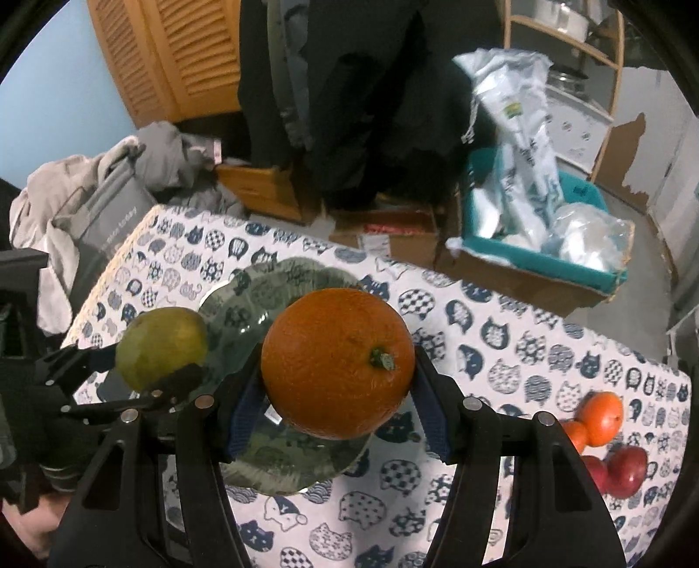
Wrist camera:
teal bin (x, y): (x=546, y=257)
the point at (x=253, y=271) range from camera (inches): 13.6
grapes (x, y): Can't see any grapes.
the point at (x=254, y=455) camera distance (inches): 9.2
